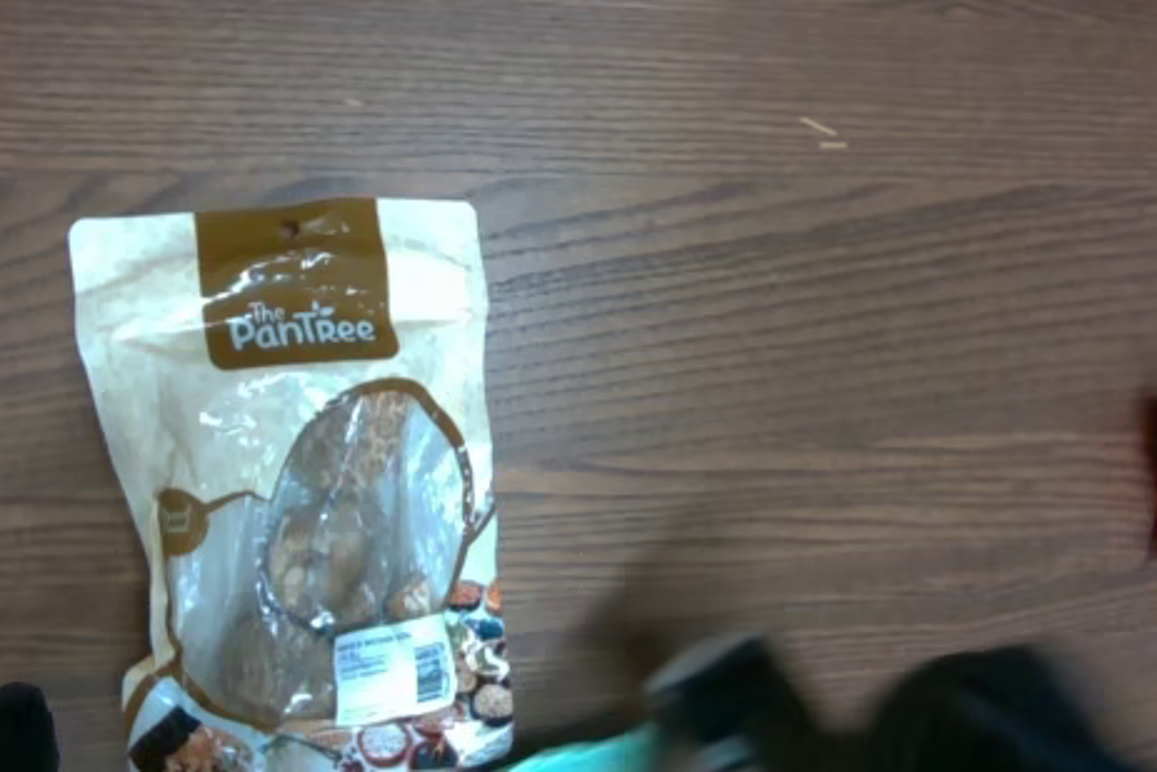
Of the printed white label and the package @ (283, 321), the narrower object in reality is the printed white label.
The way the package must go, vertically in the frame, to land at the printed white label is down.
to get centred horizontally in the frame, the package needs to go right.
